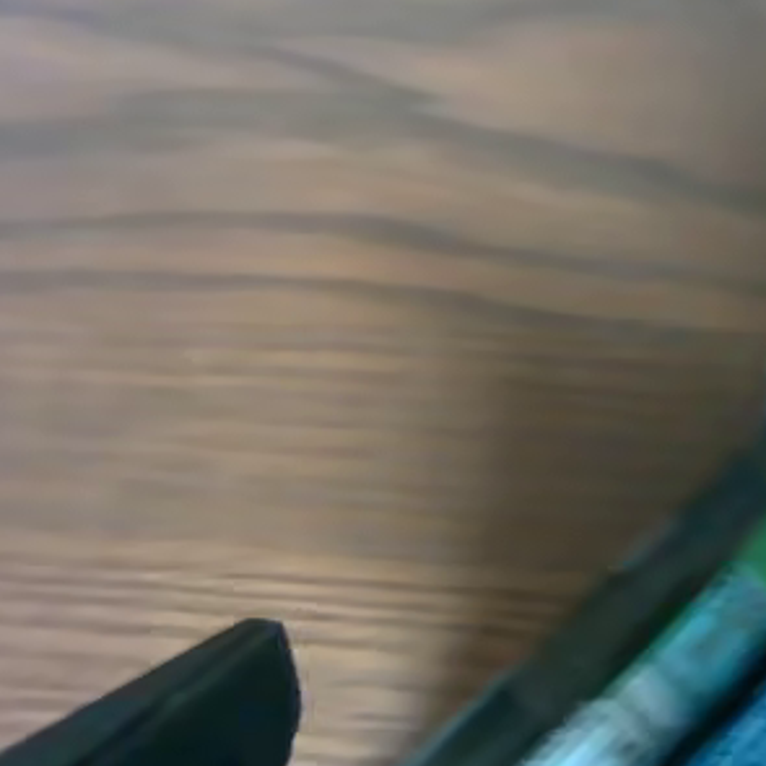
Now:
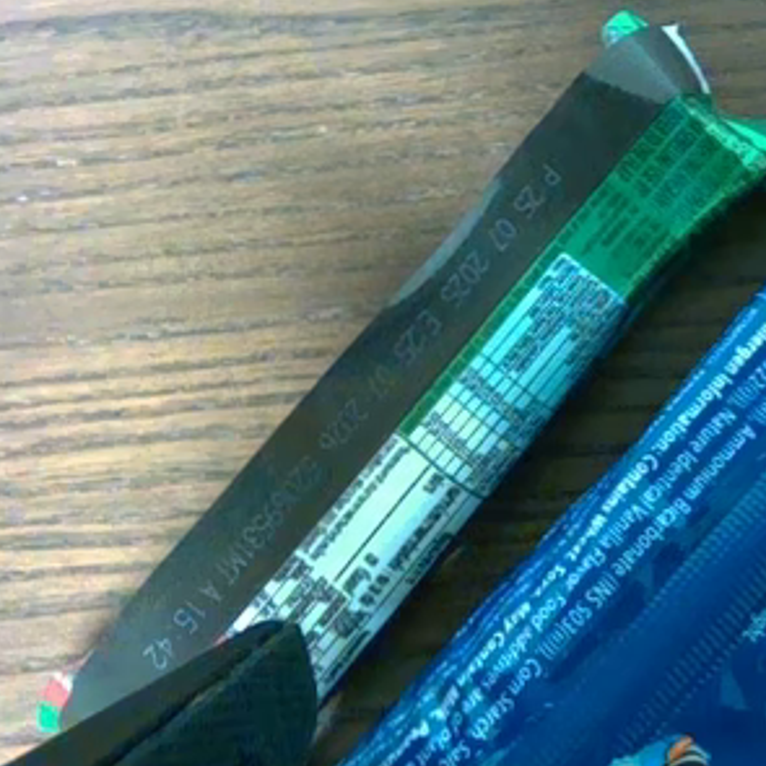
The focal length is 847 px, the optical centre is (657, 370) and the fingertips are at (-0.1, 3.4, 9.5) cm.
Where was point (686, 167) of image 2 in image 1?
out of view
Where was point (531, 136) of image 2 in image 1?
[722, 458]
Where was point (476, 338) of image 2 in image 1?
[667, 632]
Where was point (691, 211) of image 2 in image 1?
out of view
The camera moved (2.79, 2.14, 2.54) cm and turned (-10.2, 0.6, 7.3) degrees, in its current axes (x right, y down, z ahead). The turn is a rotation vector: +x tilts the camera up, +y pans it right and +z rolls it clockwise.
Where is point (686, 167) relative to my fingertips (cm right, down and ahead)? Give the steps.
Match in image 1: out of view, so can't triangulate
Estimated depth ≈ 11.8 cm
Right of the camera = (x - centre x) · depth / focal length = (686 - 657) · 11.8 / 847 = 0.4 cm
Down from the camera = (y - centre y) · depth / focal length = (167 - 370) · 11.8 / 847 = -2.8 cm
From the fingertips = (right, down, depth) - fingertips = (0.4, -2.8, 11.8) - (-0.1, 3.4, 9.5) = (0.5, -6.2, 2.3) cm
Between the fingers? no
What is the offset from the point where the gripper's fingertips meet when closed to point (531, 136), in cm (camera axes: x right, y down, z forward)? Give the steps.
Match in image 1: (722, 458)
Lens distortion: small
Without the rotation = (722, 458) rotated by (10.2, -0.6, -7.3) degrees = (714, 299)
Disparity in x = 714 - 531 = 183 px
Pixels from centre = 714 - 657 = 57 px
Depth = (focal length · move right - pixels from centre · move ahead) / disparity = (847 · 2.79 - 57 · 2.54) / 183 = (2363.13 - 144.78) / 183 = 2218.35 / 183 = 12.1 cm
Right of the camera = (x - centre x) · depth / focal length = (531 - 657) · 12.1 / 847 = -1.8 cm
Down from the camera = (y - centre y) · depth / focal length = (136 - 370) · 12.1 / 847 = -3.3 cm
From the fingertips = (right, down, depth) - fingertips = (-1.8, -3.3, 12.1) - (-0.1, 3.4, 9.5) = (-1.7, -6.7, 2.6) cm
Between the fingers? no
